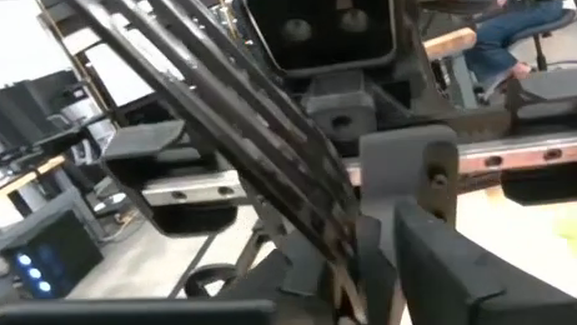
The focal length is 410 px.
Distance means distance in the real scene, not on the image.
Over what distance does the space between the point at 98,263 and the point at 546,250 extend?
3.52m

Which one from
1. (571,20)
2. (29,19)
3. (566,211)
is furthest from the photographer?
(29,19)

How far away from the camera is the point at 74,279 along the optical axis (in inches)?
125.55

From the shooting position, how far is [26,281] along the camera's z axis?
3.04 metres

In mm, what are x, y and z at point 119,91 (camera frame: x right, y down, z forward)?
(-1855, -787, 4651)

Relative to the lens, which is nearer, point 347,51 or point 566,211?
point 347,51

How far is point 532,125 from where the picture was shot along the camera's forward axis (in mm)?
130

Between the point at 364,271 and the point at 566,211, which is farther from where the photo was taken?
the point at 566,211

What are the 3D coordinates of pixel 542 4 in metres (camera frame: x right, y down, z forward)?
(1.367, -0.851, 2.002)

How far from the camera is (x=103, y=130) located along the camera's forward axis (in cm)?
419.1

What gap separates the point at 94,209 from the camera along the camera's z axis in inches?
159.42

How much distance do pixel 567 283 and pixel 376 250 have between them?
1.359 feet

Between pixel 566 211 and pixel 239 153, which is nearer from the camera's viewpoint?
pixel 239 153

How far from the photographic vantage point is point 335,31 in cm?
12.8

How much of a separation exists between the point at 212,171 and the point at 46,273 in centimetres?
337.7

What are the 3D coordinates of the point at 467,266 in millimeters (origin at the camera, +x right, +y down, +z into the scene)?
(30, 18, 66)

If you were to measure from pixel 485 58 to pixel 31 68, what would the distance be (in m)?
4.15

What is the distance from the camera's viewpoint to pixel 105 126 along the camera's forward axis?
166.54 inches

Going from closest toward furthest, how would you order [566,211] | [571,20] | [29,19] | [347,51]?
1. [347,51]
2. [566,211]
3. [571,20]
4. [29,19]

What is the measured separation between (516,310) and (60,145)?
4303 millimetres

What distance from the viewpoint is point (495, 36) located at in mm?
2187

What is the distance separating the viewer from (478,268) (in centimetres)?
6.5

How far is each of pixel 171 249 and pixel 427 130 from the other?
3.12 metres
